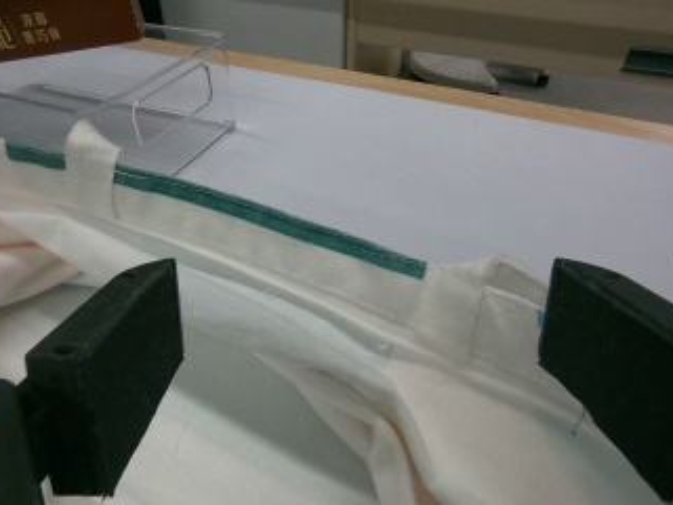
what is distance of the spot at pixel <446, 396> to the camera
About 163 millimeters.
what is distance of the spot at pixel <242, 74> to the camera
About 498 millimeters.
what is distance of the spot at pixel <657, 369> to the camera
About 75 millimeters.
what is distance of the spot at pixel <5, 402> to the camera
About 57 millimeters.
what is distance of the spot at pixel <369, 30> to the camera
About 1450 millimeters.
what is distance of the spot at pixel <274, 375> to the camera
About 212 millimeters.
